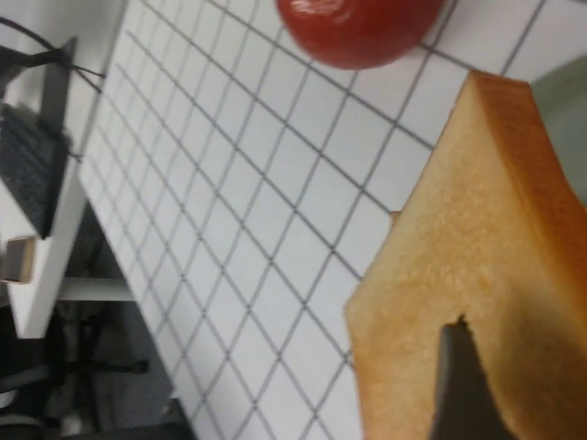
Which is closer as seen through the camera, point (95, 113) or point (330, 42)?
point (330, 42)

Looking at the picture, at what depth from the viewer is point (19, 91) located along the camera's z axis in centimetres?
119.0

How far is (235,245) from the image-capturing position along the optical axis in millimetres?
447

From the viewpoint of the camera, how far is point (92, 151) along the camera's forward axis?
825 millimetres

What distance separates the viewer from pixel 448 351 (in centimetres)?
9.8

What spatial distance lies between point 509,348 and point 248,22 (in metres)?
0.429

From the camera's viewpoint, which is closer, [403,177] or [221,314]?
[403,177]

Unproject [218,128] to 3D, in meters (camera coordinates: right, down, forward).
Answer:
(-0.066, -0.081, 0.502)

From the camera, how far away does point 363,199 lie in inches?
12.95

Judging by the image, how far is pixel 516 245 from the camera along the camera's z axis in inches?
4.14

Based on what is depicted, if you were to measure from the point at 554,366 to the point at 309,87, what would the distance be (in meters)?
0.326

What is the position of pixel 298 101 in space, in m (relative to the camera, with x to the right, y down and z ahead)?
(0.003, -0.086, 0.402)

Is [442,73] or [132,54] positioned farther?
[132,54]

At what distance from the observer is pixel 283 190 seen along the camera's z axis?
40.2 centimetres

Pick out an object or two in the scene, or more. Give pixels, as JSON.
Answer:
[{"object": "slice", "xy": [479, 293]}]

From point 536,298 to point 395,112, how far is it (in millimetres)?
232

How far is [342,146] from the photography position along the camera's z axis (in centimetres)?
35.3

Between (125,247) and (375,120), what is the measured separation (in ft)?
1.363
